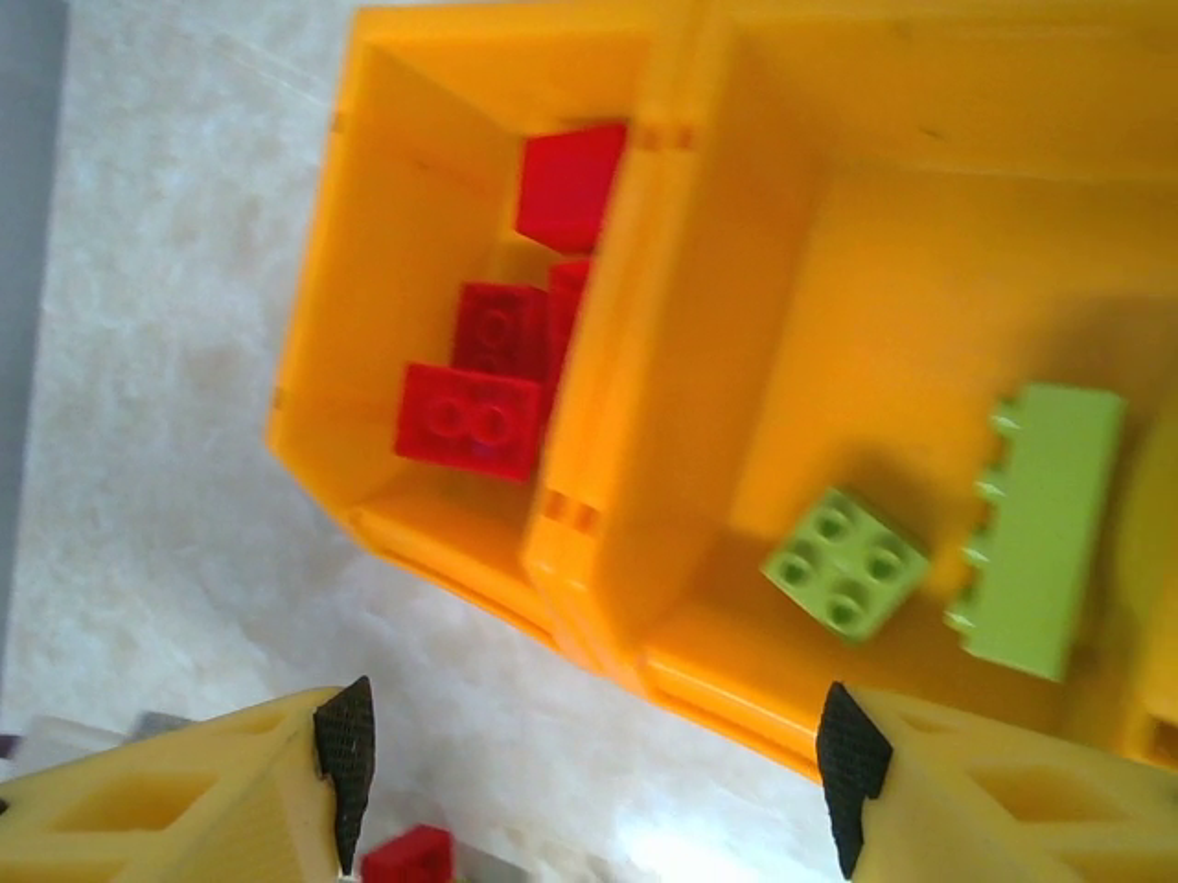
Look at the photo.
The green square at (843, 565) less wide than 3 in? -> Yes.
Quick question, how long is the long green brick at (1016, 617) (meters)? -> 0.063
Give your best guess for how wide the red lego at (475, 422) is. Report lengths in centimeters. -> 3.1
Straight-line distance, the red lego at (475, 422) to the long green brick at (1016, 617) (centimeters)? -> 15.8
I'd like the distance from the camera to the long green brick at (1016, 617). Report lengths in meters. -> 0.161
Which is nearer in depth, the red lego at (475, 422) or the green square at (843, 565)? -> green square
